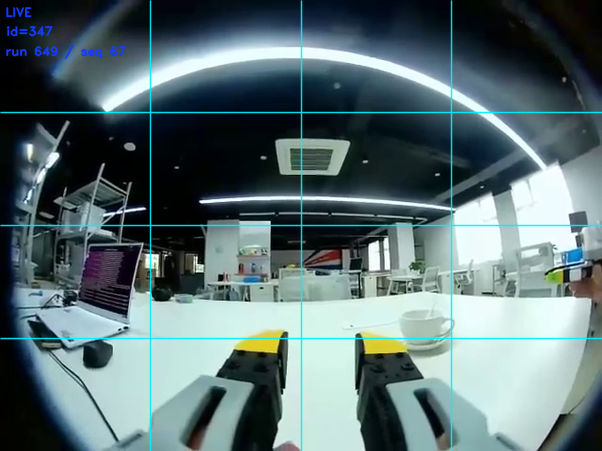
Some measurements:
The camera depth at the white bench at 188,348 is 1.1 feet.
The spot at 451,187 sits 11.7 feet from the camera.
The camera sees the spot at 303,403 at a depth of 0.6 feet.
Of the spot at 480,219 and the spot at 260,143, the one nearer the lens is the spot at 260,143.
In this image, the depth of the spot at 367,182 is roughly 11.8 feet.
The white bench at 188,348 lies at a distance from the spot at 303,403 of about 1.0 feet.
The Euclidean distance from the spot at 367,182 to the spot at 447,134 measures 6.0 feet.
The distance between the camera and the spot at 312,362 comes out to 1.1 feet.
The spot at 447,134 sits 6.7 feet from the camera.
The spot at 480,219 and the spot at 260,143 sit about 17.4 feet from each other.
